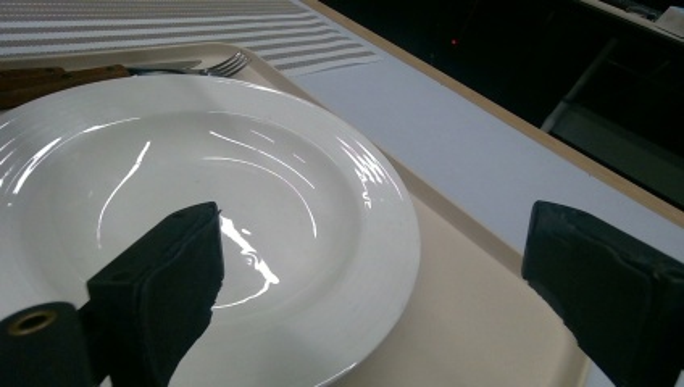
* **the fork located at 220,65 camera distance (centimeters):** 32.5
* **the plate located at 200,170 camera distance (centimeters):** 22.6
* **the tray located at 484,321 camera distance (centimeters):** 19.9
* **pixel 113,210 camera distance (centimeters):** 18.7
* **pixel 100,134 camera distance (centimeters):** 19.2
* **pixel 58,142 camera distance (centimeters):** 17.6
